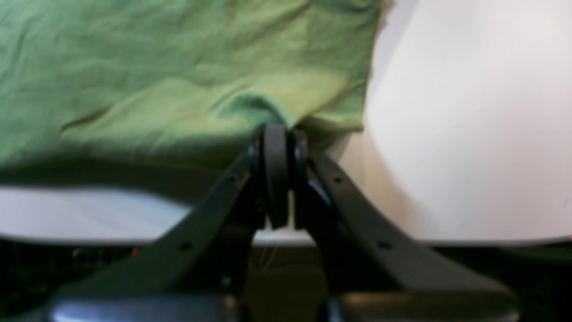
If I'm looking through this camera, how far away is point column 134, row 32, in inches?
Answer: about 7.6 in
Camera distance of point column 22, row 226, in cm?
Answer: about 18.6 cm
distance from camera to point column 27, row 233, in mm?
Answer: about 186 mm
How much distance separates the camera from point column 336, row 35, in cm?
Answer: about 20.4 cm
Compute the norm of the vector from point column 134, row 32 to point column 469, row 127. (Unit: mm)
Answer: about 295 mm
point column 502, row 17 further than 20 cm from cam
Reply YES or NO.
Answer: YES
